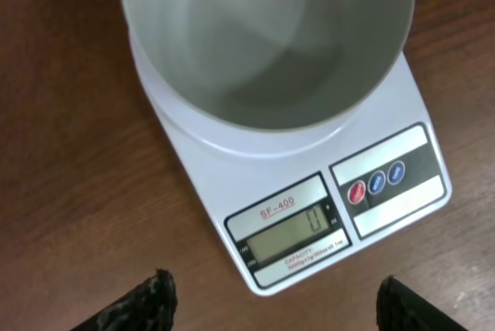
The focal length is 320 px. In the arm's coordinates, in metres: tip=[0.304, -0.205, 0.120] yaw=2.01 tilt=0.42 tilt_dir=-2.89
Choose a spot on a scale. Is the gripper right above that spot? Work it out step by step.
Scale: pixel (309, 190)
Going straight down, the gripper lands at: (266, 225)
Offset right in the image ≈ 0.027 m
Offset up in the image ≈ 0.022 m
Image right, in the arm's axes = (cos(yaw), sin(yaw)) = (cos(2.01), sin(2.01)) = (-0.425, 0.905)
Image up, in the arm's axes = (-sin(yaw), cos(yaw)) = (-0.905, -0.425)
Move = offset right · image right + offset up · image up = 0.027 · (-0.425, 0.905) + 0.022 · (-0.905, -0.425) = (-0.031, 0.015) m
Target = tip + move = (0.304, -0.205) + (-0.031, 0.015) = (0.273, -0.190) m
Distance to move = √((-0.031)² + 0.015²) = 0.034 m
Lined up (within 0.02 m)? 0.034 ≥ 0.02, so no
